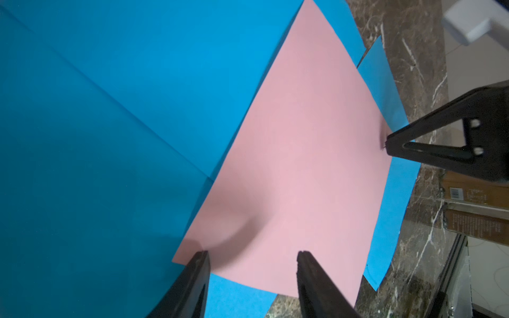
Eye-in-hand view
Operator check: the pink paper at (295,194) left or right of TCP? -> right
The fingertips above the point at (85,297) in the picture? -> yes
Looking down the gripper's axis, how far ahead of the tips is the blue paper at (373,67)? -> 146 millimetres
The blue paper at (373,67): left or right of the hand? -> right
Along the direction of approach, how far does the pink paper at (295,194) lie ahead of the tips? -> 44 millimetres
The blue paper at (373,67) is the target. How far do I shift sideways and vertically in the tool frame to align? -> right: 129 millimetres, then up: 84 millimetres
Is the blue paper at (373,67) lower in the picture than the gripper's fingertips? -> no
